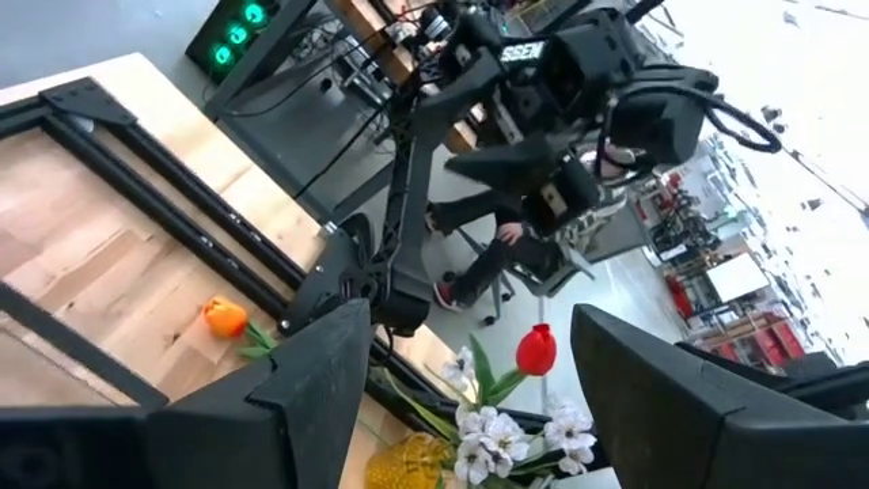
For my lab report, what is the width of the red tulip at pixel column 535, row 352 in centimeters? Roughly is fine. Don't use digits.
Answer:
three centimetres
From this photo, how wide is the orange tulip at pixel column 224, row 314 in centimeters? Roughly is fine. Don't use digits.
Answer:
five centimetres
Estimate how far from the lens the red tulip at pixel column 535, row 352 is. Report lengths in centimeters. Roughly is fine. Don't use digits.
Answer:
thirty-five centimetres
